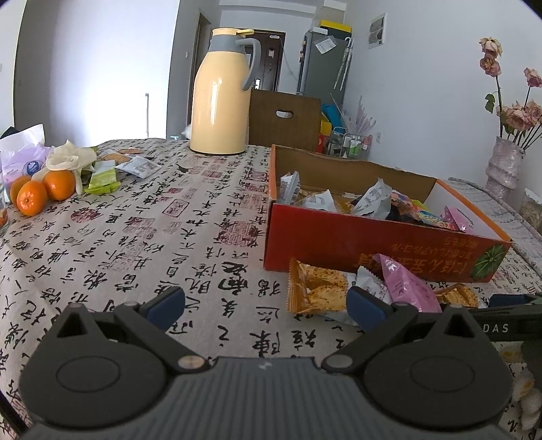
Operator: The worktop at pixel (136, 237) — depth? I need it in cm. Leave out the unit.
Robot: 24.9
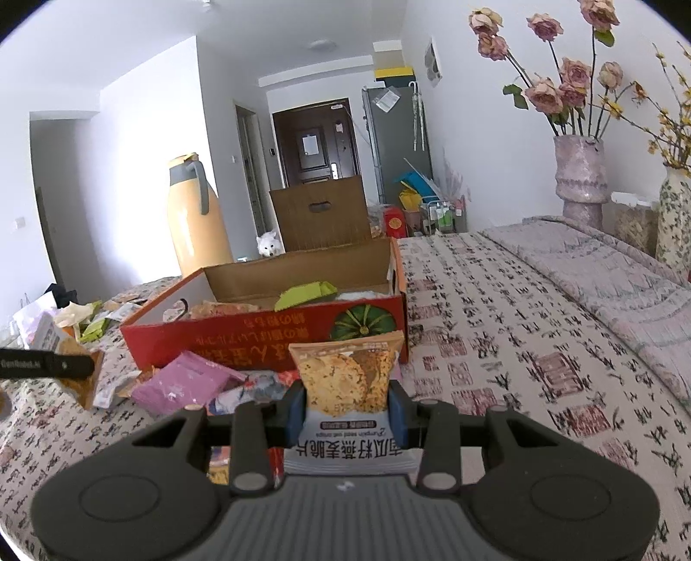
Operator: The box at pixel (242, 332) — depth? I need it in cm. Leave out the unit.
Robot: 28.8
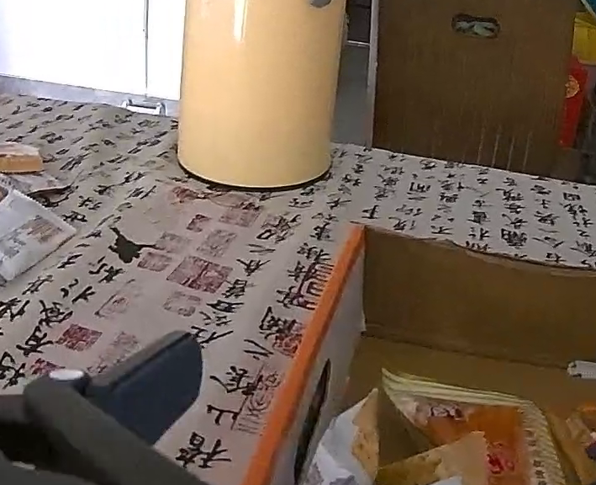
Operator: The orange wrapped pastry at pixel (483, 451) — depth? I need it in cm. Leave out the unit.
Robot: 22.8
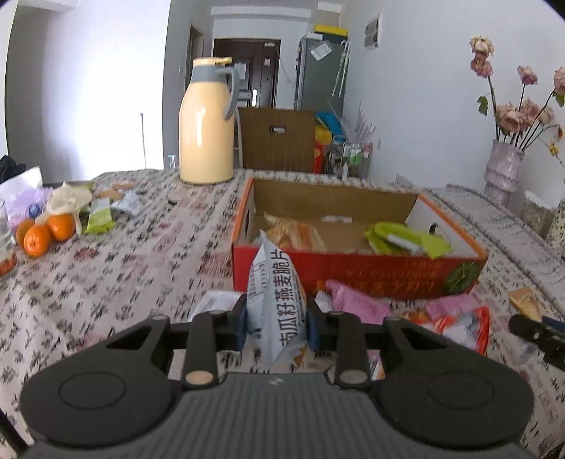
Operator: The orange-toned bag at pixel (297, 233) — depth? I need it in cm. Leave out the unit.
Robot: 33.7
